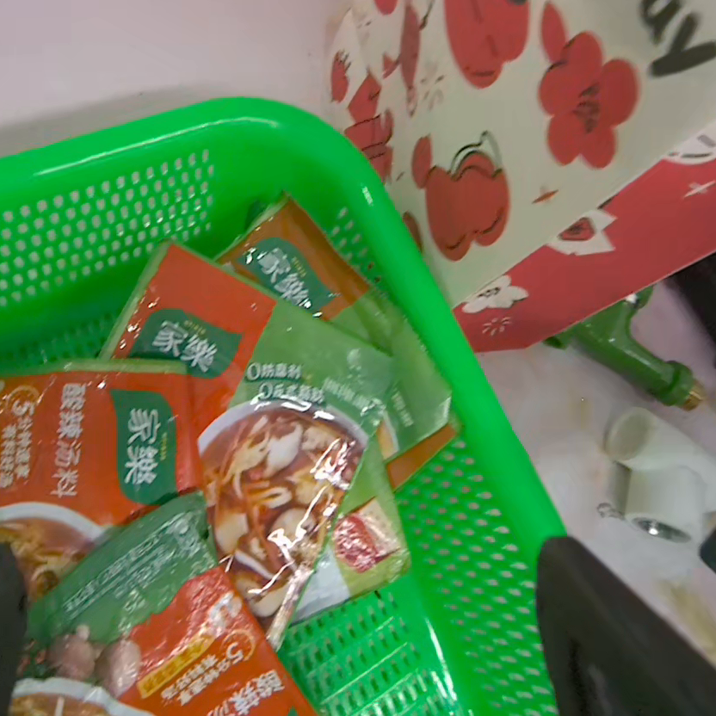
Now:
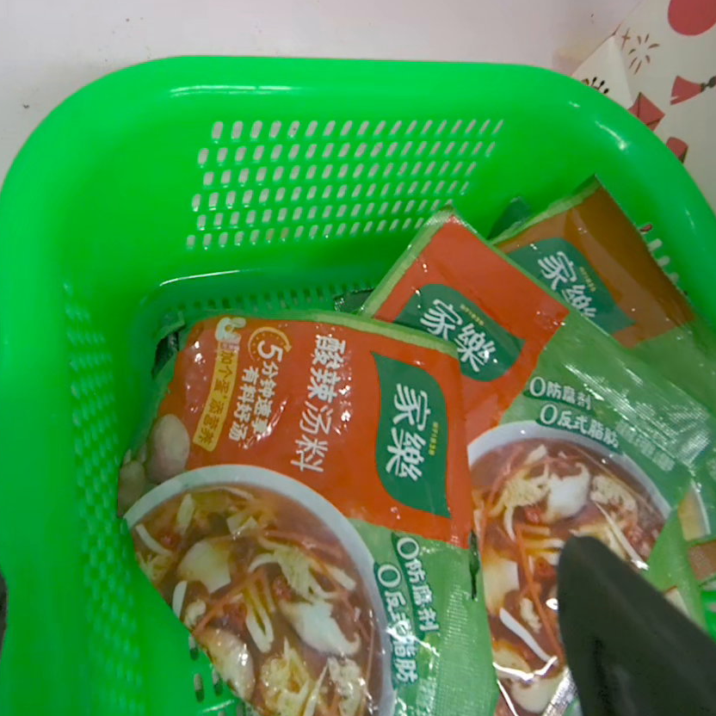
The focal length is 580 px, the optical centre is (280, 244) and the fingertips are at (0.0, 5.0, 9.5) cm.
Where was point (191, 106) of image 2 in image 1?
out of view
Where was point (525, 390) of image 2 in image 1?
[244, 377]
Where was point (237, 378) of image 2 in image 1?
out of view
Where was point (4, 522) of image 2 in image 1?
out of view
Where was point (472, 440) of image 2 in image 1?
[203, 430]
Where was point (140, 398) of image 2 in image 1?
out of view
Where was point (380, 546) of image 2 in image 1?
[126, 539]
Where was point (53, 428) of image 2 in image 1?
out of view
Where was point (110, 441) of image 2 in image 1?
out of view
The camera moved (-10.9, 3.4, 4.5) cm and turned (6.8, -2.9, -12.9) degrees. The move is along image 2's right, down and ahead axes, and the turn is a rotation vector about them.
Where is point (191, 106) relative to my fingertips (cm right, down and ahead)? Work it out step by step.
Match in image 1: out of view, so can't triangulate
Estimated depth ≈ 19.5 cm
Right of the camera ≈ -3.0 cm
Down from the camera ≈ -4.4 cm
Offset = (right, down, depth) - fingertips = (-3.0, -4.4, 19.5) - (0.0, 5.0, 9.5) = (-3.0, -9.4, 10.0) cm
Between the fingers? no
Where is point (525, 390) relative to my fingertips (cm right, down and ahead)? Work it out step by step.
Match in image 1: (244, 377)
Lens distortion: small
Corrected for the turn = (244, 377) rotated by (-6.8, 2.9, 12.9) degrees = (235, 442)
Shift in x = 235 - 525 = -290 px
Pixels from centre = 235 - 280 = -45 px
Depth = (focal length · move right - pixels from centre · move ahead) / shift = (580 · (-10.9) - (-45) · 4.5) / (-290) = (-6322 - (-202.5)) / (-290) = -6119.5 / (-290) = 21.1 cm
Right of the camera ≈ 8.9 cm
Down from the camera ≈ 5.0 cm
Offset = (right, down, depth) - fingertips = (8.9, 5.0, 21.1) - (0.0, 5.0, 9.5) = (8.9, 0.0, 11.6) cm
Between the fingers? no
